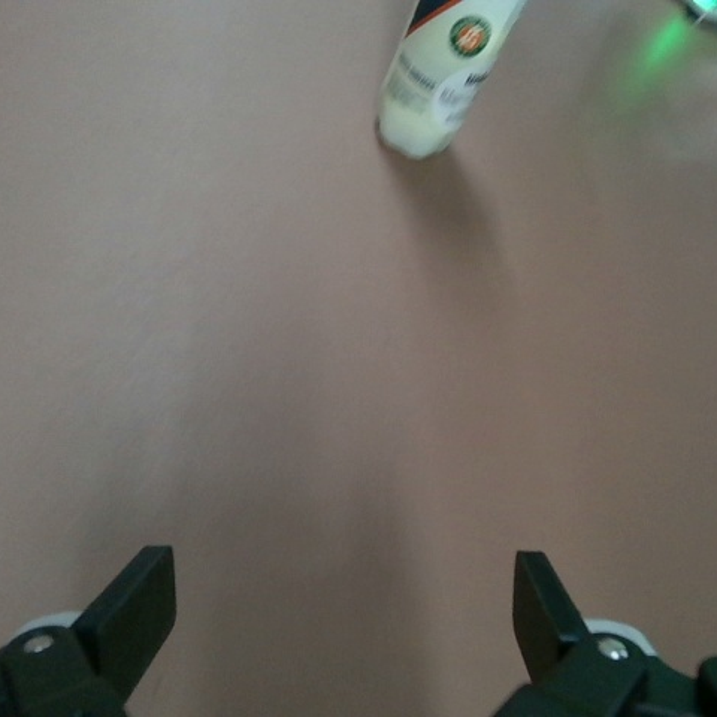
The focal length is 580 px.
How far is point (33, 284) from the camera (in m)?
0.347
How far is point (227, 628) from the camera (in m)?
0.298
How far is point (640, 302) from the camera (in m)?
0.523
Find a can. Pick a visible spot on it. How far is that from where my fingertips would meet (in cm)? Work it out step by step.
Where the fingertips would meet: pixel (346, 584), depth: about 16.4 cm
Can: pixel (445, 76), depth: about 43.4 cm
Ahead = object depth - fingertip depth = 43.4 - 16.4 = 27.0 cm
Right of the fingertips: about 5.8 cm
Down from the fingertips: about -27.9 cm
Straight-line distance = sqrt(ahead^2 + right^2 + down^2) = sqrt(27.0^2 + 5.8^2 + (-27.9)^2) = 39.3 cm
